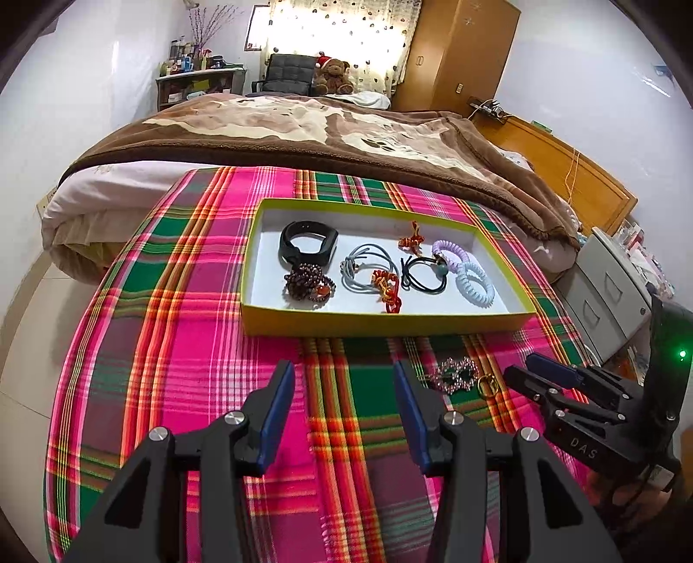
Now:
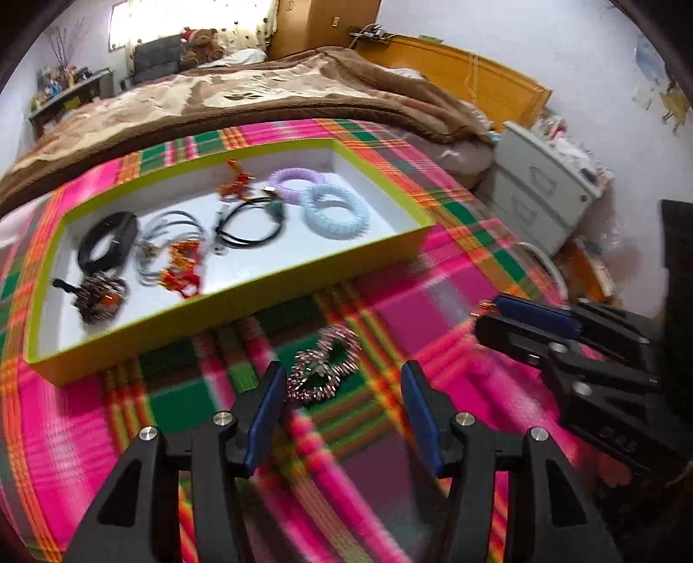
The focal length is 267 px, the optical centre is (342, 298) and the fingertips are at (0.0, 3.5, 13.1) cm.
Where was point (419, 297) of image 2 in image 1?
[517, 356]
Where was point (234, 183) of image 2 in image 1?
[412, 240]
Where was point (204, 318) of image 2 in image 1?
[397, 328]
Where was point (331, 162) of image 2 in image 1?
[471, 244]
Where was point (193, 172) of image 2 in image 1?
[383, 218]
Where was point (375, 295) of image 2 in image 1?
[494, 347]
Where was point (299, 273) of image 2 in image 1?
[456, 320]
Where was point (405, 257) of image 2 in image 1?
[512, 329]
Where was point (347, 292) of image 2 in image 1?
[478, 340]
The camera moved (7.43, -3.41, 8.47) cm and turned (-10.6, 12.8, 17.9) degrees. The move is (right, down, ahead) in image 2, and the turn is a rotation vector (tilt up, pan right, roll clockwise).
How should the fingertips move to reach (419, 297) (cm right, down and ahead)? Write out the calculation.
Match in image 1: (517, 356)
Lens distortion: large, but it has little effect on this depth
Corrected for the turn = (517, 356) rotated by (10.6, -12.8, -17.9) degrees = (442, 262)
Disparity in y = 262 - 297 = -35 px
Pixels from centre = 262 - 298 = -36 px
Depth = (focal length * move down - pixels from centre * move ahead) / disparity = (267 * (-3.41) - (-36) * 8.47) / (-35) = (-910.47 - (-304.92)) / (-35) = -605.55 / (-35) = 17.3 cm
Right of the camera = (x - centre x) * depth / focal length = (419 - 342) * 17.3 / 267 = 5.0 cm
Down from the camera = (y - centre y) * depth / focal length = (297 - 298) * 17.3 / 267 = -0.1 cm
From the fingertips = (right, down, depth) - fingertips = (5.0, -0.1, 17.3) - (0.0, 3.5, 13.1) = (5.0, -3.6, 4.2) cm
Between the fingers? no
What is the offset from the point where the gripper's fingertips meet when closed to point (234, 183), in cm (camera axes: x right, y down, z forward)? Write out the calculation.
Match in image 1: (412, 240)
Lens distortion: too large to triangulate
Depth by eye ~ 20.0 cm
Right of the camera ~ -9.3 cm
Down from the camera ~ -9.8 cm
From the fingertips = (right, down, depth) - fingertips = (-9.3, -9.8, 20.0) - (0.0, 3.5, 13.1) = (-9.3, -13.3, 6.9) cm
Between the fingers? no
